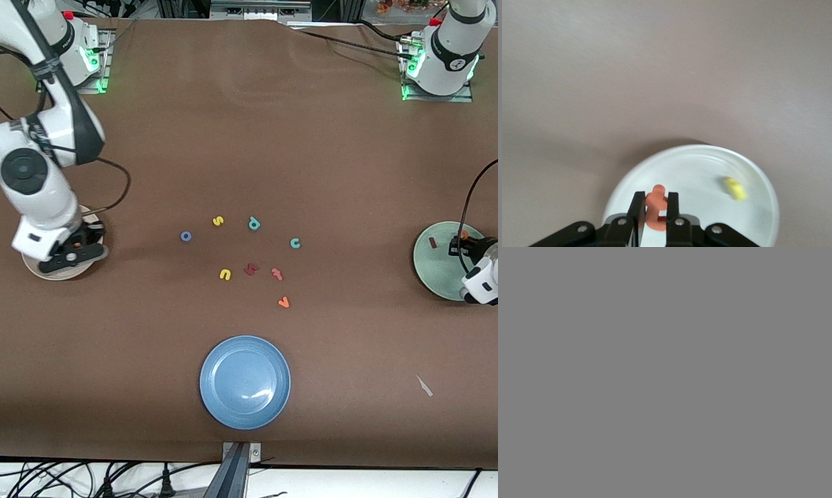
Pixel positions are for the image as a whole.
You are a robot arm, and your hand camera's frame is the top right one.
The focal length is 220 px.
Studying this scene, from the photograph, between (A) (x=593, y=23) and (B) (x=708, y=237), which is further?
(A) (x=593, y=23)

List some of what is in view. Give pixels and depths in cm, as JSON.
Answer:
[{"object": "beige plate", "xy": [750, 216], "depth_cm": 26.9}]

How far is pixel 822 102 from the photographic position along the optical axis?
0.269 m

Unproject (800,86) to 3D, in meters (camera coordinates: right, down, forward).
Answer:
(0.161, -0.044, 0.263)

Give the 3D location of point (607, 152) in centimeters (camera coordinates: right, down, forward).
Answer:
(-6.6, 3.2, 25.1)

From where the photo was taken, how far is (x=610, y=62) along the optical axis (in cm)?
23.8

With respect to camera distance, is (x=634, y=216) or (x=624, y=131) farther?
(x=624, y=131)

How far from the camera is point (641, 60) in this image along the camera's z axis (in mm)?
241

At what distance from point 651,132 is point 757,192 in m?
0.145

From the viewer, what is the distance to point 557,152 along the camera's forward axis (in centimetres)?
24.5

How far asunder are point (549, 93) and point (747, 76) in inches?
8.65

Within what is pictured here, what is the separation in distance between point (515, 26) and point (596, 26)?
7.8 centimetres

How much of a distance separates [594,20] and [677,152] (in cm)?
16.3

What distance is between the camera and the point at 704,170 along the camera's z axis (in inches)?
10.11

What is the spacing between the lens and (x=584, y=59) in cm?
23.5

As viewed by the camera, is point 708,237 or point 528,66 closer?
point 708,237

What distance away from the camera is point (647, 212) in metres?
0.155

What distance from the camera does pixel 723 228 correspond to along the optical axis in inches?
4.26
